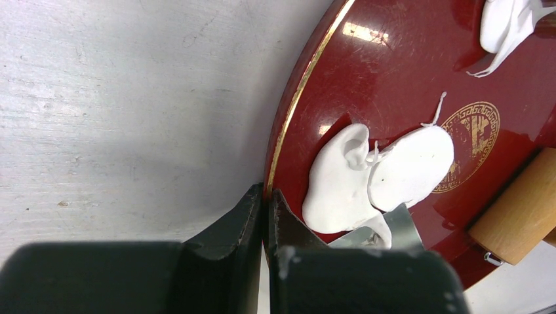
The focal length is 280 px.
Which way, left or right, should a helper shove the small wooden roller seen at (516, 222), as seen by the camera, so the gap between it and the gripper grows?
right
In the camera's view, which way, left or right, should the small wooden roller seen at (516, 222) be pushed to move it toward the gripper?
left
